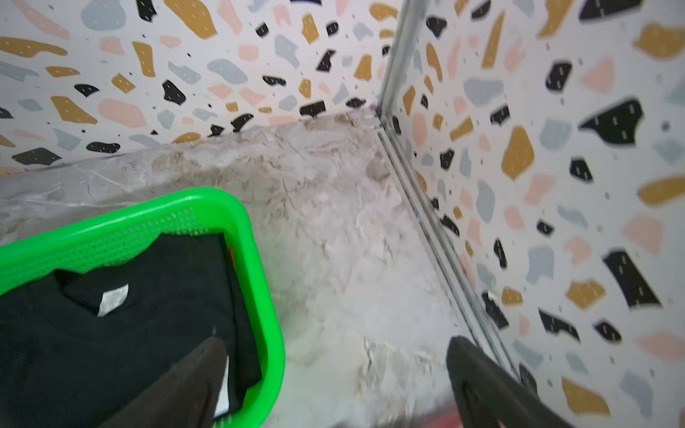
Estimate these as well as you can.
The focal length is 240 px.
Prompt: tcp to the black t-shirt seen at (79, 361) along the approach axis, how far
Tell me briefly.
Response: Estimated 10.5 centimetres.

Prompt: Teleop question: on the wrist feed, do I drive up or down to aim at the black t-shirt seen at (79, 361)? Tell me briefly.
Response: Down in the wrist-cam view.

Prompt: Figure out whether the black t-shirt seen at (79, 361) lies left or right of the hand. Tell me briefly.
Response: My answer: left.

